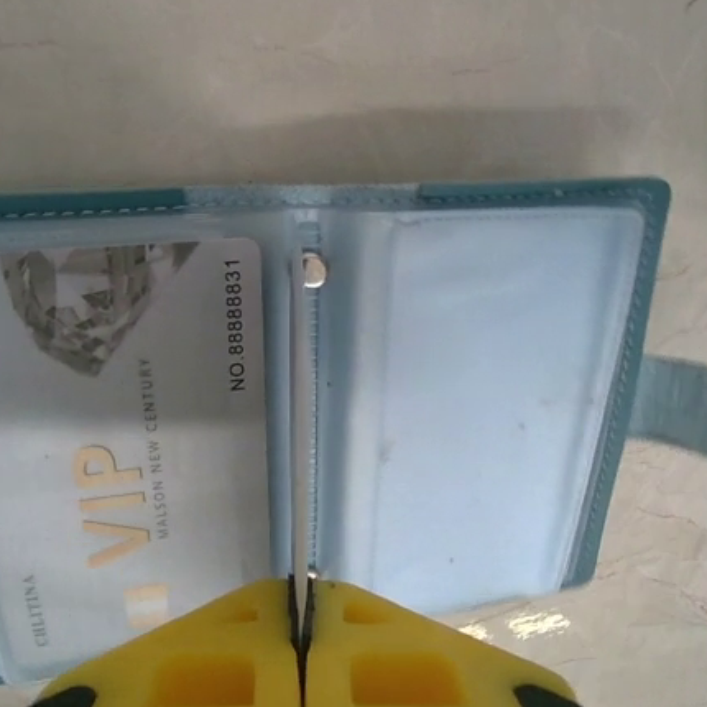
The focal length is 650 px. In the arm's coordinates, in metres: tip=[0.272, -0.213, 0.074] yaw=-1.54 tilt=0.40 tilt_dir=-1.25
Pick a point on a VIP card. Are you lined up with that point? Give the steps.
VIP card: at (94, 454)
Spot straight below the gripper: (224, 488)
Offset right in the picture ≈ -0.024 m
Offset up in the picture ≈ 0.011 m
Picture right, in the arm's axes = (cos(yaw), sin(yaw)) = (cos(-1.54), sin(-1.54)) = (0.031, -1.000)
Picture up, in the arm's axes = (-sin(yaw), cos(yaw)) = (1.000, 0.031)
Move = offset right * picture right + offset up * picture up = -0.024 * (0.031, -1.000) + 0.011 * (1.000, 0.031) = (0.010, 0.024) m
Goal = tip + move = (0.272, -0.213) + (0.010, 0.024) = (0.282, -0.189) m
Length of the move = sqrt(0.010^2 + 0.024^2) = 0.026 m
Lined up (within 0.02 m)? 0.026 >= 0.02, so no
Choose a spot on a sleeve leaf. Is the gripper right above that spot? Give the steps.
Sleeve leaf: at (472, 405)
Spot straight below the gripper: (224, 488)
Offset right in the picture ≈ 0.050 m
Offset up in the picture ≈ 0.013 m
Picture right, in the arm's axes = (cos(yaw), sin(yaw)) = (cos(-1.54), sin(-1.54)) = (0.031, -1.000)
Picture up, in the arm's axes = (-sin(yaw), cos(yaw)) = (1.000, 0.031)
Move = offset right * picture right + offset up * picture up = 0.050 * (0.031, -1.000) + 0.013 * (1.000, 0.031) = (0.015, -0.050) m
Goal = tip + move = (0.272, -0.213) + (0.015, -0.050) = (0.287, -0.263) m
Length of the move = sqrt(0.015^2 + (-0.050)^2) = 0.052 m
Lined up (within 0.02 m)? 0.052 >= 0.02, so no
